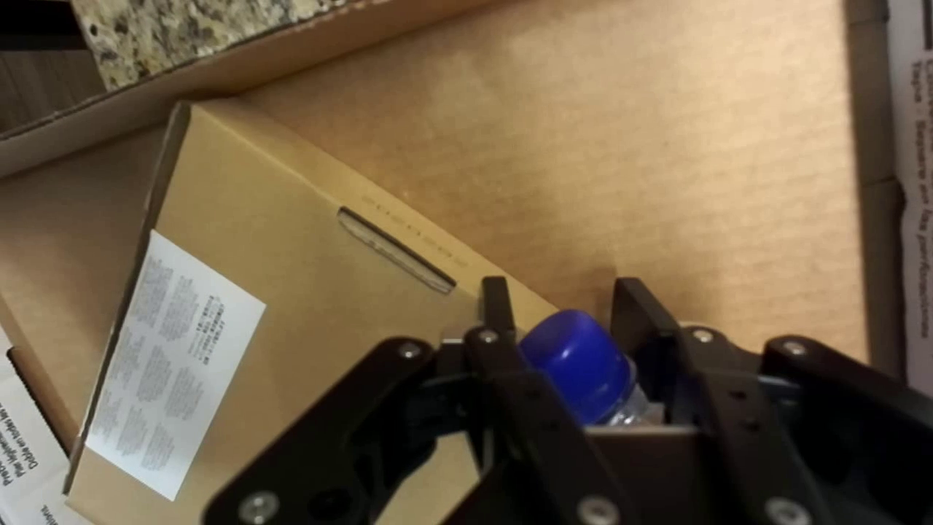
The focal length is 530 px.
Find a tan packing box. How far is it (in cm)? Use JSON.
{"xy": [307, 350], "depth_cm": 19.0}
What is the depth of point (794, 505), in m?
0.071
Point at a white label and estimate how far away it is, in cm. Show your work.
Position in the image: (174, 365)
Endpoints: (116, 343), (223, 395)
Size in pixels = sqrt((223 - 116)^2 + (395 - 343)^2) = 119 px
Real size: about 4.8 cm
Distance from the camera = focal length * real size / size in pixels = 530 * 4.8 / 119 = 21.4 cm
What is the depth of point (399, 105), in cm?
18.3
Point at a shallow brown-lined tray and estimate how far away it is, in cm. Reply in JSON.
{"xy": [692, 145], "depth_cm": 16.4}
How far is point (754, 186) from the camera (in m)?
0.164
